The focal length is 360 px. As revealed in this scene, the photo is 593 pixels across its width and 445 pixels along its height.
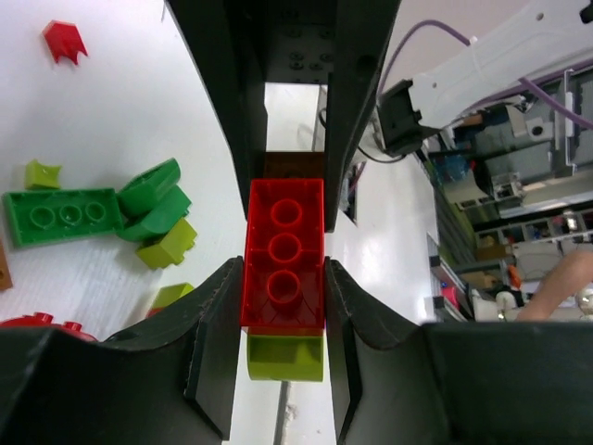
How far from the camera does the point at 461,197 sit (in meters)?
4.596

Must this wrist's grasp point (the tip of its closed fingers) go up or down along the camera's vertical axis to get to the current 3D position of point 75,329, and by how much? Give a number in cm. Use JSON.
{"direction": "down", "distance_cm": 4.1}

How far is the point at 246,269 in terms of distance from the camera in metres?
0.141

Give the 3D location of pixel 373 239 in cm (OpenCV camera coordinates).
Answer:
(12.9, 2.9, 63.7)

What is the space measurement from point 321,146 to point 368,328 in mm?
501

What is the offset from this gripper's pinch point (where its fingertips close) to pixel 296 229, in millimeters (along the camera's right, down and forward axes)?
(5, -16, 3)

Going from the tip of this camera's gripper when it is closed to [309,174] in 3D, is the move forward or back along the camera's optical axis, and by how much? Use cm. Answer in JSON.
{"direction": "forward", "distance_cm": 3.2}

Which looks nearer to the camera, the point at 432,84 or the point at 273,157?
the point at 273,157

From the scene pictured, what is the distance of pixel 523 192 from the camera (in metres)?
4.417

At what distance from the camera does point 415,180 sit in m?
0.970

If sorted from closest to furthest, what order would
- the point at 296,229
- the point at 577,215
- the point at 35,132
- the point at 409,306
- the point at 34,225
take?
the point at 296,229 < the point at 34,225 < the point at 35,132 < the point at 409,306 < the point at 577,215

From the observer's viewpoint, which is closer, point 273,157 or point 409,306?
point 273,157

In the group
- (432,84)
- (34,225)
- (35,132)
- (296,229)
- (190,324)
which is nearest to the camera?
(190,324)

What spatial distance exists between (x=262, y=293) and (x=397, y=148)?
413 millimetres

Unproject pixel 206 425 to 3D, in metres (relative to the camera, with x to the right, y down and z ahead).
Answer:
(-0.022, 0.048, 0.085)

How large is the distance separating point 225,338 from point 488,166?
4987mm

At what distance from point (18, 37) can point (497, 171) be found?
496.6cm

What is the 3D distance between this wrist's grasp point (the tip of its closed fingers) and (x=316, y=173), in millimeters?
56

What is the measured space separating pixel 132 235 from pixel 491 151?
4.827 metres

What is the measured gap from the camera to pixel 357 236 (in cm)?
58.2

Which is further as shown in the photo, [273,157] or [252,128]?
[273,157]

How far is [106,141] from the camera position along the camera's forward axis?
0.270 meters

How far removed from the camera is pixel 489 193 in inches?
178.92

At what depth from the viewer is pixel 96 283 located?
0.241 m

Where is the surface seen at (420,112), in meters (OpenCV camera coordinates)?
(0.152, -0.139, 0.458)

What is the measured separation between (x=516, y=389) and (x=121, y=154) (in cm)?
30.1

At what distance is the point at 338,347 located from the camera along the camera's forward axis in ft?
0.288
